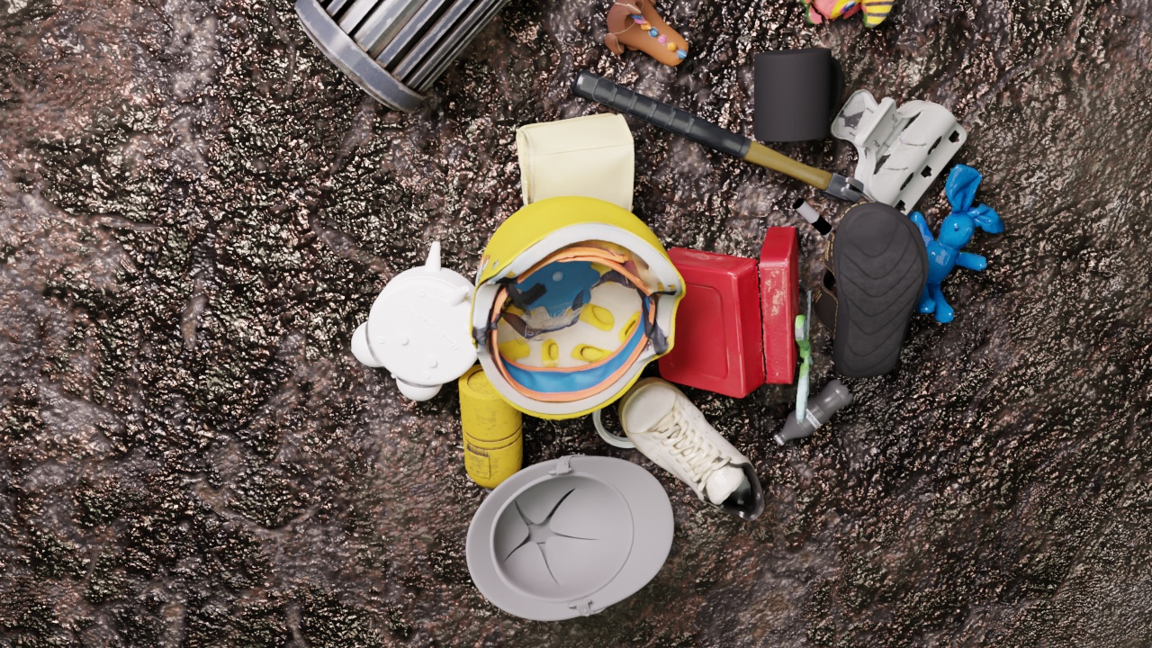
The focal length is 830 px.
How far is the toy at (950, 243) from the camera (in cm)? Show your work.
Edge pixels: (961, 164), (941, 322)
Physical size parallel to the image plane ~ 18.8 cm
Size in the image = sqrt((961 - 941)**2 + (322 - 164)**2) = 159 px
Depth = focal length * physical size / size in the image = 830 * 18.8 / 159 = 98.1 cm
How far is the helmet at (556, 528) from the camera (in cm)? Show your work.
Edge pixels: (466, 534), (674, 534)
Physical size parallel to the image plane ~ 25.4 cm
Size in the image = 674 - 466 = 208 px
Depth = focal length * physical size / size in the image = 830 * 25.4 / 208 = 101.4 cm
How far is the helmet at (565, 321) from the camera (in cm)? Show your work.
Edge pixels: (576, 196), (576, 417)
Physical size parallel to the image plane ~ 22.7 cm
Size in the image = 417 - 196 = 221 px
Depth = focal length * physical size / size in the image = 830 * 22.7 / 221 = 85.3 cm
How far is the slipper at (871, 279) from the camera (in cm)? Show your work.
Edge pixels: (888, 204), (846, 376)
Physical size parallel to the image plane ~ 20.5 cm
Size in the image = sqrt((888 - 846)**2 + (376 - 204)**2) = 177 px
Depth = focal length * physical size / size in the image = 830 * 20.5 / 177 = 96.1 cm
